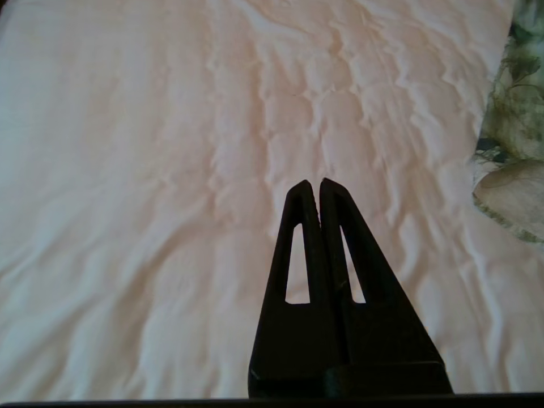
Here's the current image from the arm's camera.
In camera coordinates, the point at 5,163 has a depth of 44.7 centimeters.
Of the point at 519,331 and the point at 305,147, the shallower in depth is the point at 519,331.
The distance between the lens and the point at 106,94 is 50.2 centimeters.
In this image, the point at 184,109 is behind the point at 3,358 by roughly 15.3 centimeters.
